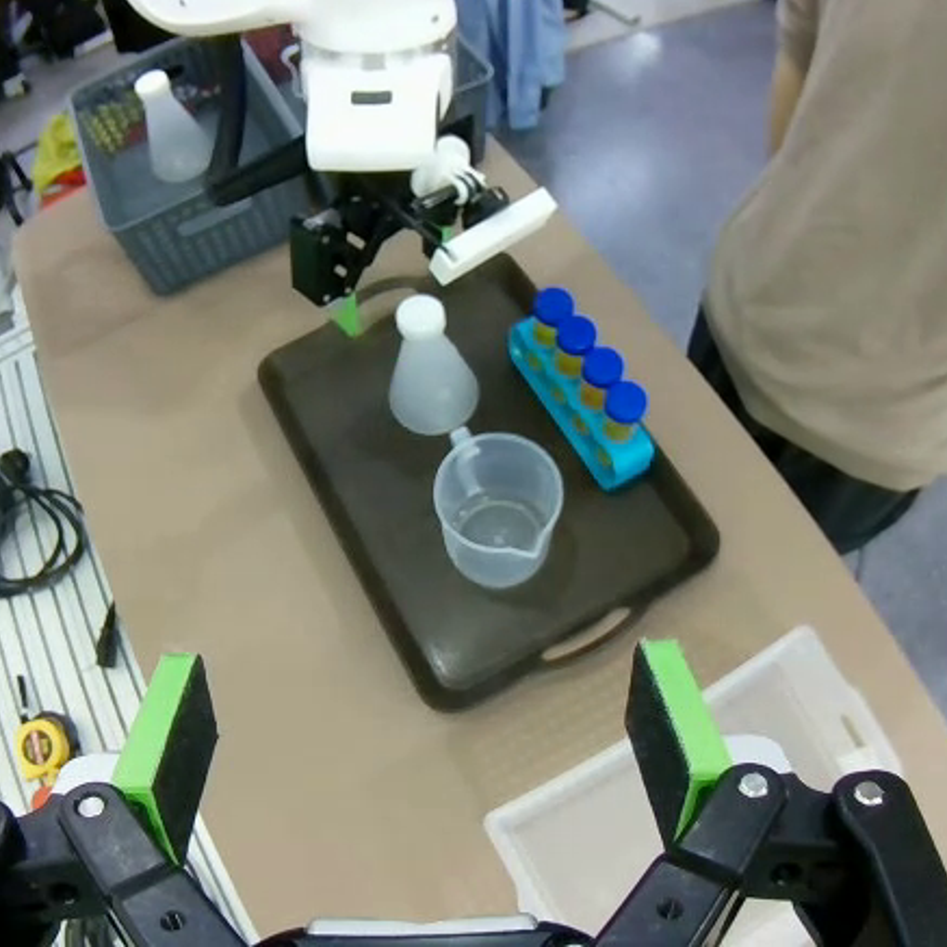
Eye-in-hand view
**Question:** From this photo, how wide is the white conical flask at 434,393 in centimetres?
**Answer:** 6.3cm

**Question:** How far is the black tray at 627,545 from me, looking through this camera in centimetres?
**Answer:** 66.5cm

